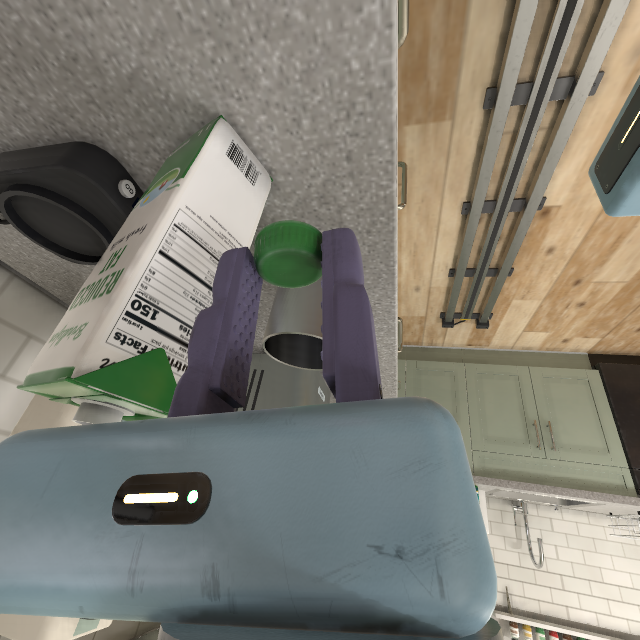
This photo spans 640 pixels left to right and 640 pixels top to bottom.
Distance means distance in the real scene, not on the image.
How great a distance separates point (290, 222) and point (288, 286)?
0.03 meters

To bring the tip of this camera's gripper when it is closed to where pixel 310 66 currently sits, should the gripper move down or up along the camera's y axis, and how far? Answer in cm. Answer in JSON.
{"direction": "up", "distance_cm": 14.5}

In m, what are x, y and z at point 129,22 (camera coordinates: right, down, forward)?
(-0.125, -0.195, 0.209)

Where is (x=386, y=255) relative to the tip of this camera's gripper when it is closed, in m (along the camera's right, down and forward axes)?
(0.073, -0.046, 0.241)

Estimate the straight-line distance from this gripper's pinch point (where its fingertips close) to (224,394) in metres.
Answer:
0.06

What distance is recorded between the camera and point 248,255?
115 mm

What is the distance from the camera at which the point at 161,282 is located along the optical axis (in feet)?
0.60

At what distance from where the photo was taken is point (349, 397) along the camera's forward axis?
0.236 feet

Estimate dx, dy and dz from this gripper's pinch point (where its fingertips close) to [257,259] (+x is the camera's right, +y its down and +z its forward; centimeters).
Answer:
(-2.4, 0.5, -0.5)

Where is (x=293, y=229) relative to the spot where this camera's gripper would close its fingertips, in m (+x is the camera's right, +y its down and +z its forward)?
(-0.011, -0.004, -0.009)

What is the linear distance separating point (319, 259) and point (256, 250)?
0.073 ft

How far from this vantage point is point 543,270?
1.57 m

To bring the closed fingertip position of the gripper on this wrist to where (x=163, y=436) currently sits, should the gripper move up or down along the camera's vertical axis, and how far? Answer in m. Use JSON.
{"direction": "down", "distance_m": 0.049}

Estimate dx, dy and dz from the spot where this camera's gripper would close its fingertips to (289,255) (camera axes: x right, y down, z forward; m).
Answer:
(-0.012, 0.004, -0.008)

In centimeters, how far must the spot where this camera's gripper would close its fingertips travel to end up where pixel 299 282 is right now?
1.7

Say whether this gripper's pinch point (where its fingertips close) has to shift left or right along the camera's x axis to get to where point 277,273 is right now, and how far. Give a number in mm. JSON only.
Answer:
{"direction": "left", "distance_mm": 17}

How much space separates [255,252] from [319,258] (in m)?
0.02

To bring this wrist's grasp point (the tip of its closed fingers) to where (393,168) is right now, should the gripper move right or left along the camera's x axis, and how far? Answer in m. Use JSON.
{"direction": "right", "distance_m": 0.060}

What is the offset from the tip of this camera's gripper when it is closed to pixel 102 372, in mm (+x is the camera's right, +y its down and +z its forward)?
(-104, 51, 33)

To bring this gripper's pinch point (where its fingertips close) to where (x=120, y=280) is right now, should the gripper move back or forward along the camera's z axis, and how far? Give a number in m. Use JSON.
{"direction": "forward", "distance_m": 0.052}
